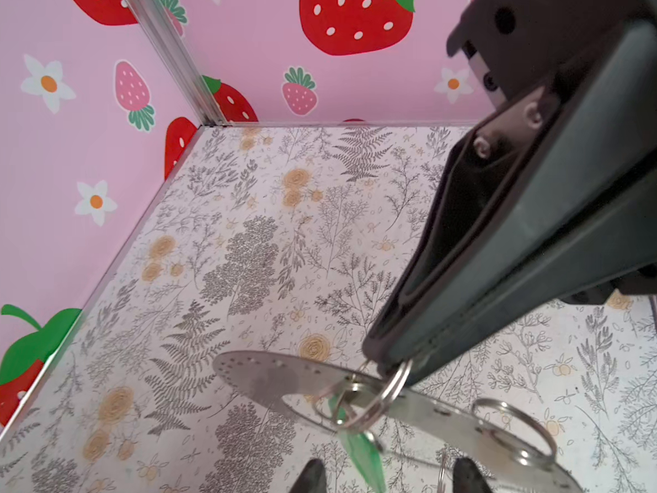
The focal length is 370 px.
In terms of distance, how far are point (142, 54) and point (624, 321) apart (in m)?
0.792

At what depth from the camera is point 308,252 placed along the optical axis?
524 millimetres

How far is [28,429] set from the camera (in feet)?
1.606

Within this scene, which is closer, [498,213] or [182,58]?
[498,213]

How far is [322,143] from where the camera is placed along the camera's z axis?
0.648m

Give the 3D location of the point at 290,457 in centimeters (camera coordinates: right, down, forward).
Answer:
(-3.5, 20.0, 37.8)

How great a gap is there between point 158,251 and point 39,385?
0.675ft

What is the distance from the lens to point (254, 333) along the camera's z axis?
0.474 m

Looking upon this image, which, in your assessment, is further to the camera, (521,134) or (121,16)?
(121,16)

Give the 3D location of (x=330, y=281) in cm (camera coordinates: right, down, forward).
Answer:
(0.6, 4.4, 48.4)

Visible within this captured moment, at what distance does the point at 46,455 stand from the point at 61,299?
196mm

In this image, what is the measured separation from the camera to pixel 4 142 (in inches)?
20.56

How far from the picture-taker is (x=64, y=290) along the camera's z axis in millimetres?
583

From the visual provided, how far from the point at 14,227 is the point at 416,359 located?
607 mm

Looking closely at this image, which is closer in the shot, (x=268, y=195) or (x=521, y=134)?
(x=521, y=134)

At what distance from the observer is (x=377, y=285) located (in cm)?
46.2

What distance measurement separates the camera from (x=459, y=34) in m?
0.114
